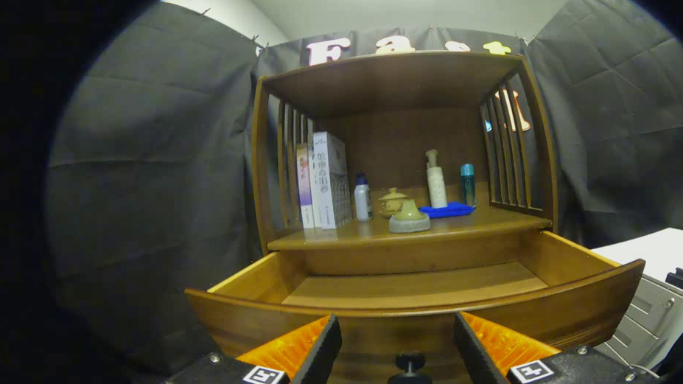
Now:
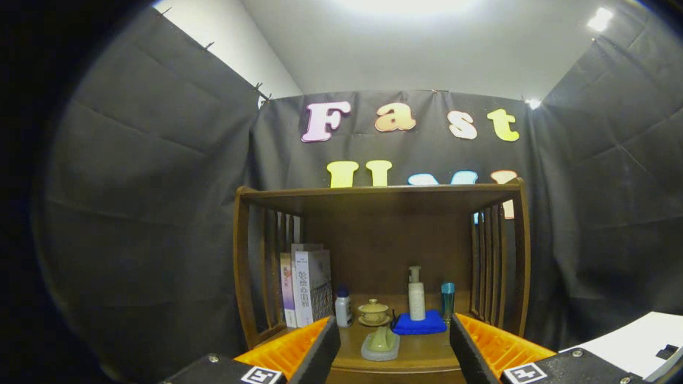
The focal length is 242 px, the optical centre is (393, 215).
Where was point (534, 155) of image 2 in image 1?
[532, 80]
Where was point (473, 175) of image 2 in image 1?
hidden
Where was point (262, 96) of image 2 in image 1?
[259, 46]
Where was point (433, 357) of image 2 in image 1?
[463, 230]
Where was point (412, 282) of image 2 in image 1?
[431, 167]
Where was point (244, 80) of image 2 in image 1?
[241, 34]
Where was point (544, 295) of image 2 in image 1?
[558, 211]
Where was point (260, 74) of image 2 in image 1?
[254, 31]
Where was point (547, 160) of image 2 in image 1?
[545, 83]
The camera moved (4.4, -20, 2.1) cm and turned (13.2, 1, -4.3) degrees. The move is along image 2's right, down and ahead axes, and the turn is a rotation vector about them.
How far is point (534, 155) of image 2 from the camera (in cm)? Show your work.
Same point in image 1: (532, 80)
Lens distortion: too large to triangulate
Depth by eye ≈ 126.8 cm
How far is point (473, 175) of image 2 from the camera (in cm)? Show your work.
Same point in image 1: hidden, so can't triangulate
Depth by eye ≈ 123.5 cm
